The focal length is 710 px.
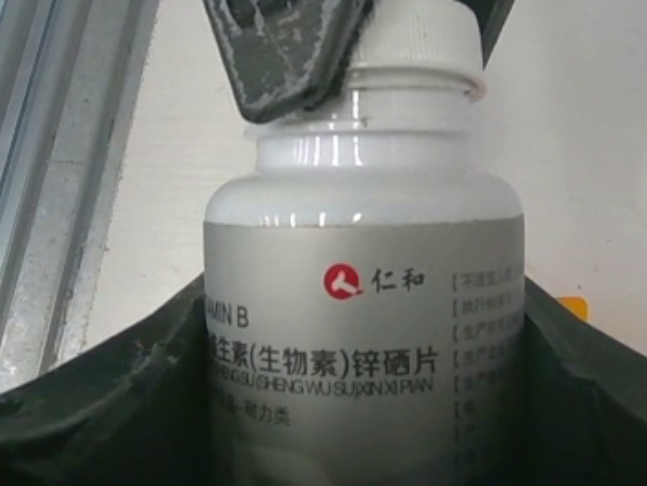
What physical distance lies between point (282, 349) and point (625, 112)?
304 millimetres

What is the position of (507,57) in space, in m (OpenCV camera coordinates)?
(0.095, -0.096, 0.357)

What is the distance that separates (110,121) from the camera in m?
0.38

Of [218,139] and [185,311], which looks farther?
[218,139]

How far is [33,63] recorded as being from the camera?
1.295 ft

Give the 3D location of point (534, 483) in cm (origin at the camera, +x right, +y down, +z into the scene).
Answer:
(3.2, 3.6, 10.8)

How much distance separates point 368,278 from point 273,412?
22 mm

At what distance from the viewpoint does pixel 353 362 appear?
9.2 centimetres

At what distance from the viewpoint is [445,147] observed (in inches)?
3.90

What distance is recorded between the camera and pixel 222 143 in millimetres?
363

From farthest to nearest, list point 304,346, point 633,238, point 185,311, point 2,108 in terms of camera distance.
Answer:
point 2,108 → point 633,238 → point 185,311 → point 304,346

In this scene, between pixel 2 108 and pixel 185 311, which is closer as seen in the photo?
pixel 185 311

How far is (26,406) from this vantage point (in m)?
0.08

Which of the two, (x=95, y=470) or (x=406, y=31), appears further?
(x=406, y=31)

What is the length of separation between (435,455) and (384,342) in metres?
0.02

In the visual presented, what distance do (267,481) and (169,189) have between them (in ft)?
0.91

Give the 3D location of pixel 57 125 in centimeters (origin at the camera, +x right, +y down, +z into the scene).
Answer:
(-14.0, -6.3, 38.3)

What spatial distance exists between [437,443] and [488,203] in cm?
3.3

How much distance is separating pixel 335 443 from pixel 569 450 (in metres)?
0.03

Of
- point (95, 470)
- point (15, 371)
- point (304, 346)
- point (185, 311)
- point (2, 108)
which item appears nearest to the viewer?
point (95, 470)

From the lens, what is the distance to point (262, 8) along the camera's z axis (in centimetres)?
9.2

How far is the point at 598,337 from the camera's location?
0.328 ft

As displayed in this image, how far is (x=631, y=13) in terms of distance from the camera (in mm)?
356
